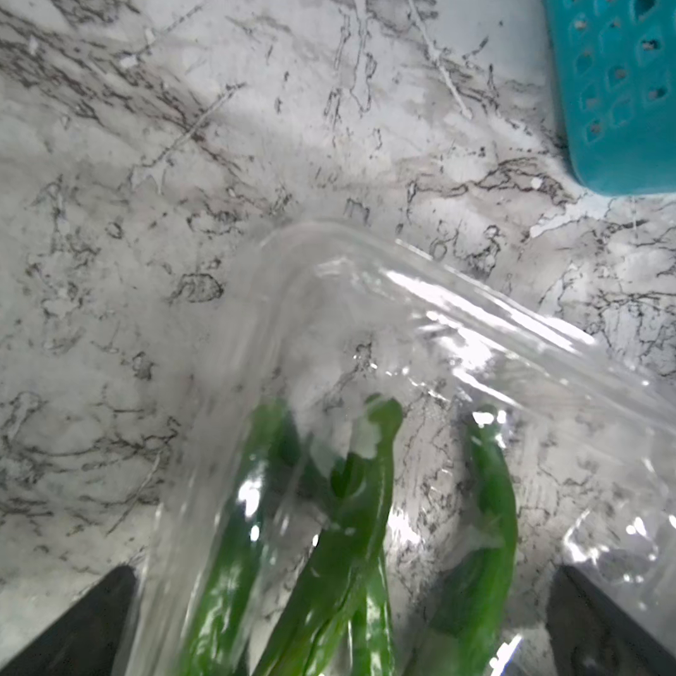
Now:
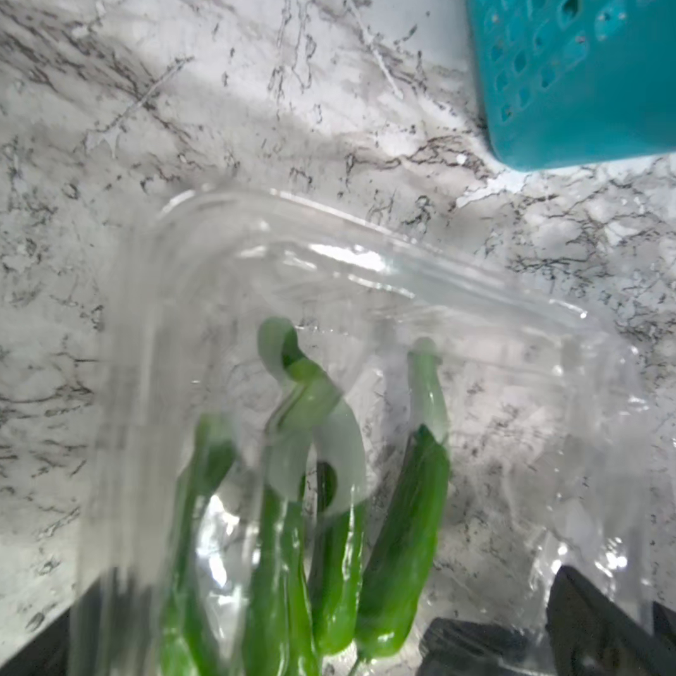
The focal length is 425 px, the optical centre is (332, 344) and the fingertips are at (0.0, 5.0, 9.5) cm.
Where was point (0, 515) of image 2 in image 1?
[34, 575]
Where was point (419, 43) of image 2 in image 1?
[491, 56]
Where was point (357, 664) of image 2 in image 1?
out of view
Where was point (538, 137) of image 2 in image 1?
[633, 161]
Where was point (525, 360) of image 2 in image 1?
[606, 430]
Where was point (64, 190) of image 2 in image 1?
[108, 230]
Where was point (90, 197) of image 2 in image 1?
[134, 236]
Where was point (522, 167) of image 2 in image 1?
[607, 191]
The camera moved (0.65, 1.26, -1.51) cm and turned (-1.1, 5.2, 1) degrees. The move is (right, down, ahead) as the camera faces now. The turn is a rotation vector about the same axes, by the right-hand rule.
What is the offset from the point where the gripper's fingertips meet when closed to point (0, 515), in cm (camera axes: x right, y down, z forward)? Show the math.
In image 1: (34, 575)
Lens distortion: small
Without the rotation = (34, 575) rotated by (1.1, -5.2, -1) degrees = (-19, 586)
Parallax in y = 586 − 515 = 71 px
Pixels from centre = 586 − 344 = 242 px
Depth = (focal length × move down − pixels from centre × move ahead) / parallax = (425 × 1.26 − 242 × (-1.51)) / 71 = (535.5 − (-365.42)) / 71 = 900.92 / 71 = 12.7 cm
Right of the camera ≈ -10.0 cm
Down from the camera ≈ 4.8 cm
Offset = (right, down, depth) − fingertips = (-10.0, 4.8, 12.7) − (0.0, 5.0, 9.5) = (-10.0, -0.2, 3.2) cm
Between the fingers? no
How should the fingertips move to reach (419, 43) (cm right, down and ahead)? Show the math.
In image 1: (491, 56)
Lens distortion: small
Without the rotation = (491, 56) rotated by (1.1, -5.2, -1) degrees = (445, 50)
Parallax in x = 445 − 419 = 26 px
Pixels from centre = 445 − 332 = 113 px
Depth = (focal length × move right − pixels from centre × move ahead) / parallax = (425 × 0.65 − 113 × (-1.51)) / 26 = (276.25 − (-170.63)) / 26 = 446.88 / 26 = 17.2 cm
Right of the camera ≈ 3.5 cm
Down from the camera ≈ -11.4 cm
Offset = (right, down, depth) − fingertips = (3.5, -11.4, 17.2) − (0.0, 5.0, 9.5) = (3.5, -16.4, 7.7) cm
Between the fingers? no
